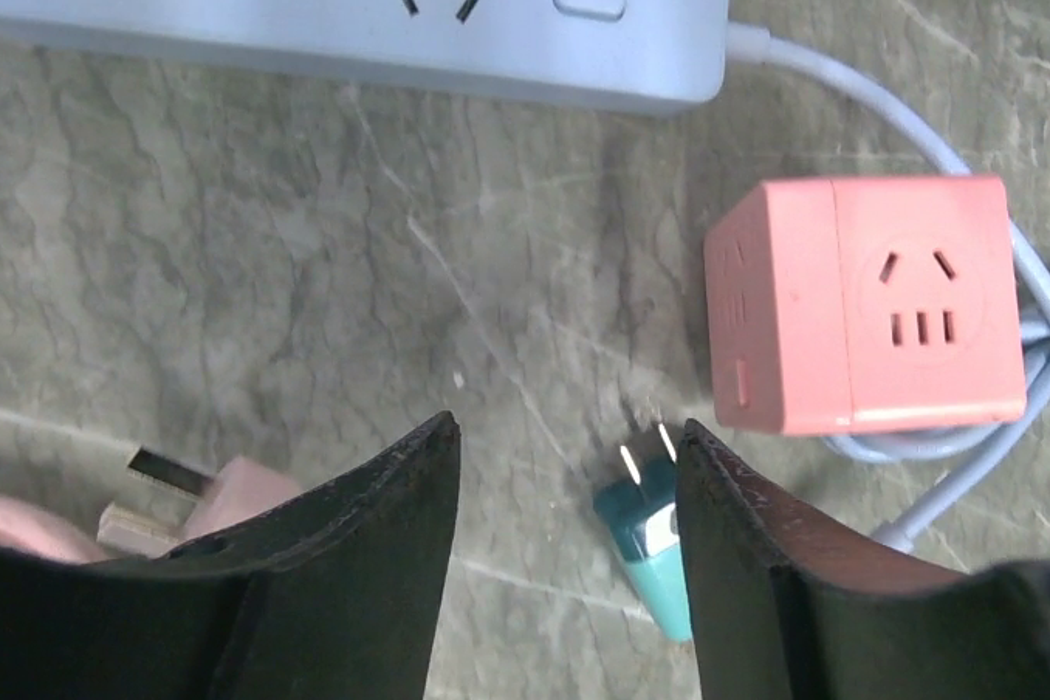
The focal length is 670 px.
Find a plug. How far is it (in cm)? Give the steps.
Location: (864, 332)
Endpoints: (709, 313), (1015, 294)
Size in the image = √((1015 − 709)² + (313 − 294)²) = 307 px
Actual size ≈ 7.5 cm
Distance from the camera = focal length × actual size ÷ size in the image = 670 × 7.5 ÷ 307 = 16.4 cm
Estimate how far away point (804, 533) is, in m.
0.083
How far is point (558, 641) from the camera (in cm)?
21.1
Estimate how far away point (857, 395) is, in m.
0.149
